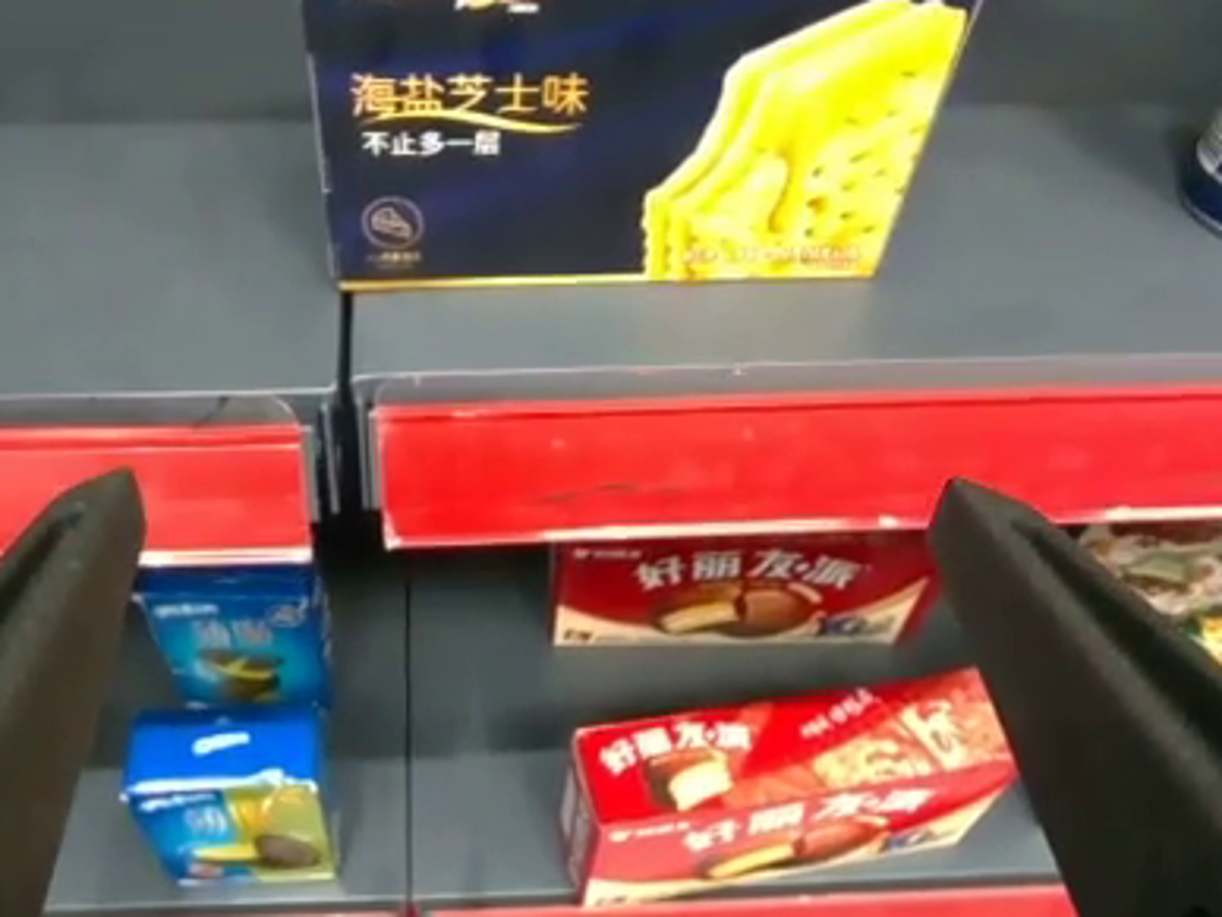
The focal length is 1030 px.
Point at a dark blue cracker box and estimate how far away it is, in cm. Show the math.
Position in the image: (228, 792)
Edge pixels: (127, 801), (325, 792)
Apparent span = √((325 − 127)² + (801 − 792)²) = 198 px
True span ≈ 9.2 cm
Depth = focal length × true span / apparent span = 1030 × 9.2 / 198 = 47.9 cm
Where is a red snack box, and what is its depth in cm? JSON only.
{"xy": [722, 795], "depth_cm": 48.0}
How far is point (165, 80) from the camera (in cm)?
33.8
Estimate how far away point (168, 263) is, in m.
0.28
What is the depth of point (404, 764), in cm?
59.8
